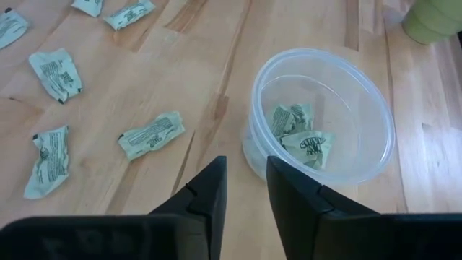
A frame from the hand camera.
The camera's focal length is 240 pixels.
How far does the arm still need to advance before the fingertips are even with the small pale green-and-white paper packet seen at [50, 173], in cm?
Approximately 6.2cm.

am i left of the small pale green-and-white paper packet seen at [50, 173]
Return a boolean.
false

